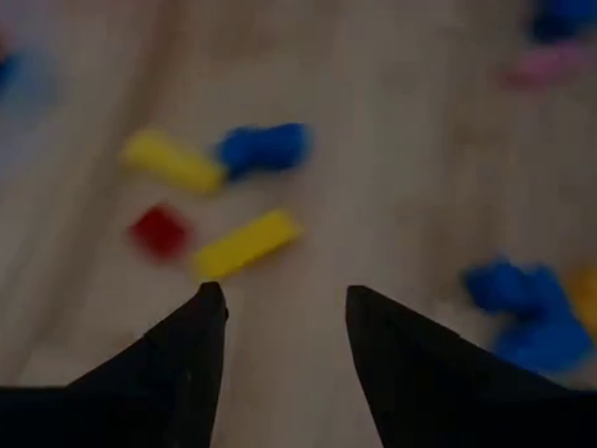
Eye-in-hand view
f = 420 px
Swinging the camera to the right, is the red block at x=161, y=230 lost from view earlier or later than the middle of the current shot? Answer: Earlier
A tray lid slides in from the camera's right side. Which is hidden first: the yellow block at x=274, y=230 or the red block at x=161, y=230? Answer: The yellow block
